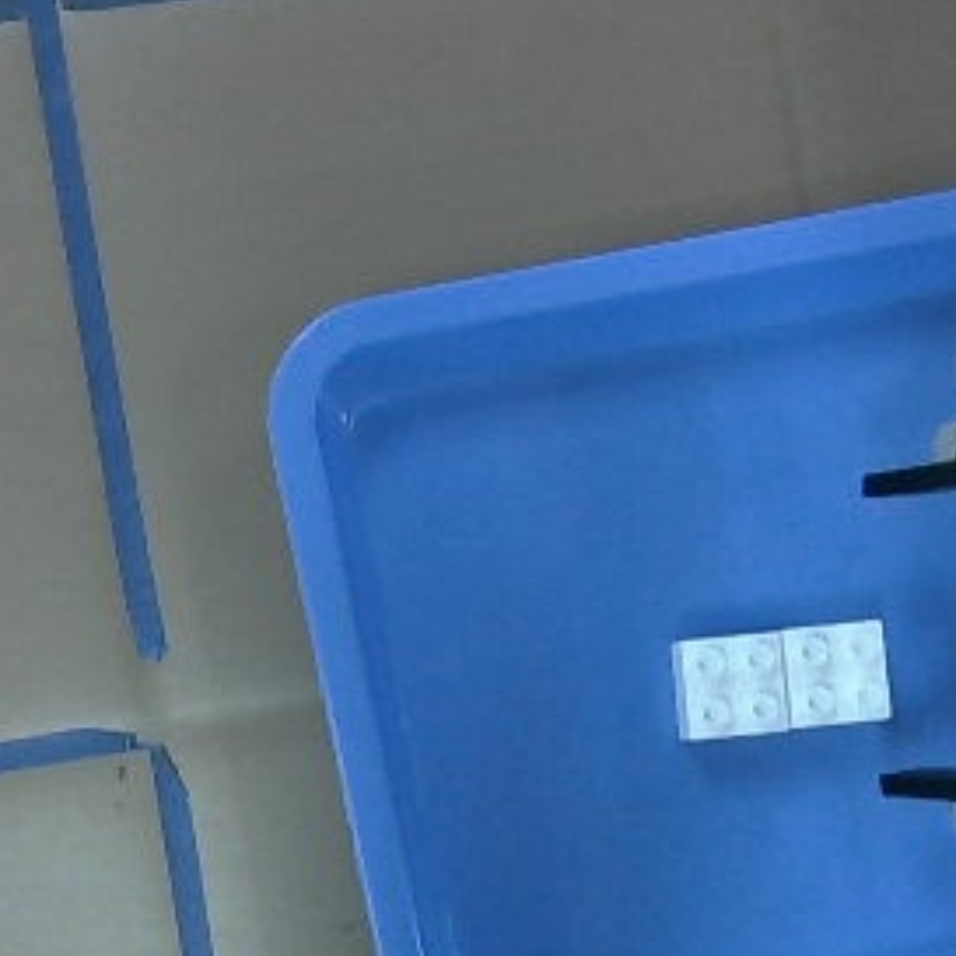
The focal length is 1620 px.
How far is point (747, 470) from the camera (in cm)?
53.1
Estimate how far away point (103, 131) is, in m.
0.520
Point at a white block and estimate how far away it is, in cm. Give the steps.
Location: (726, 674)
Endpoints: (679, 691), (783, 683)
Size in the image = √((783 − 679)² + (691 − 683)²) = 104 px
Actual size ≈ 3.3 cm
Depth = focal length × actual size ÷ size in the image = 1620 × 3.3 ÷ 104 = 51.4 cm
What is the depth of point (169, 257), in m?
0.521
